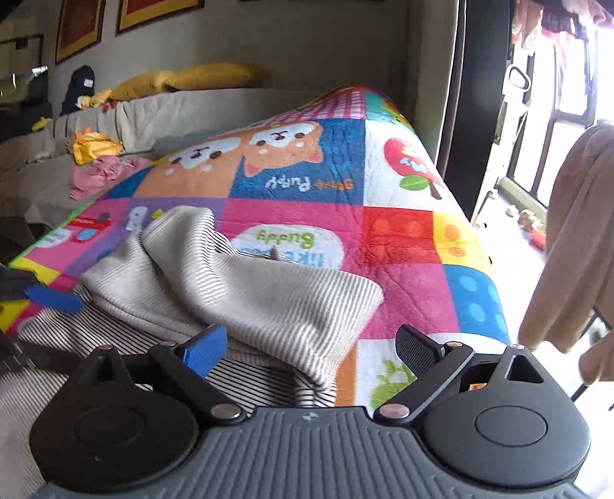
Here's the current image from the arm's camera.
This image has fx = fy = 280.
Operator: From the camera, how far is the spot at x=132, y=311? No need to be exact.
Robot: Around 22 centimetres.
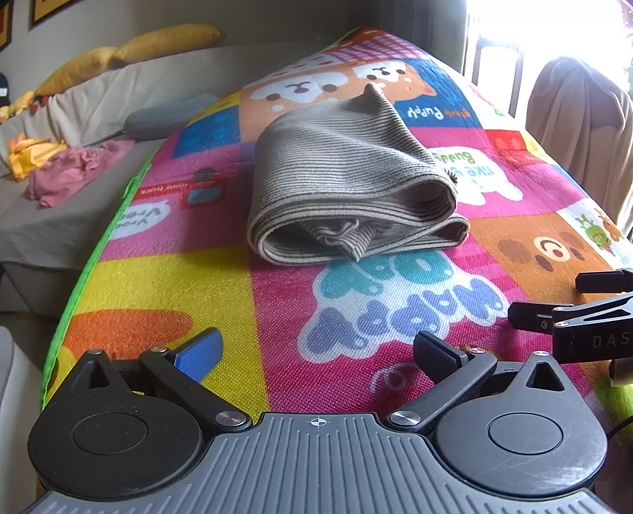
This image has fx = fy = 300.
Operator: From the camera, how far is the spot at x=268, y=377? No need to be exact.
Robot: Around 14 centimetres.
